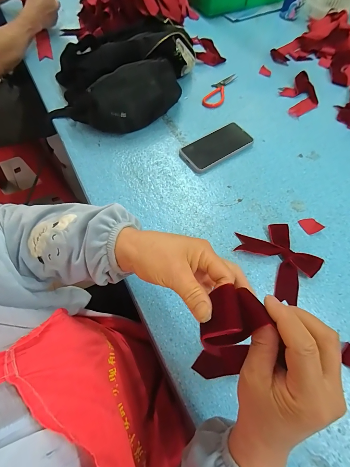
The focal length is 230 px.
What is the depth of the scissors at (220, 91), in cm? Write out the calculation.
Edge pixels: (233, 74), (209, 108)
Physical size across the line of sight ≈ 11.3 cm
Size in the image = sqrt((233 - 209)^2 + (108 - 74)^2) = 42 px
Distance = focal length * physical size / size in the image = 230 * 11.3 / 42 = 61.9 cm
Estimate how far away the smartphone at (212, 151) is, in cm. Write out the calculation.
Edge pixels: (186, 162), (246, 132)
Physical size across the line of sight ≈ 15.2 cm
Size in the image = sqrt((246 - 186)^2 + (162 - 132)^2) = 67 px
Distance = focal length * physical size / size in the image = 230 * 15.2 / 67 = 52.2 cm
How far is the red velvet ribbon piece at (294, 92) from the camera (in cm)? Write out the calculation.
Edge pixels: (297, 74), (314, 108)
Physical size across the line of sight ≈ 10.2 cm
Size in the image = sqrt((314 - 297)^2 + (108 - 74)^2) = 38 px
Distance = focal length * physical size / size in the image = 230 * 10.2 / 38 = 61.7 cm
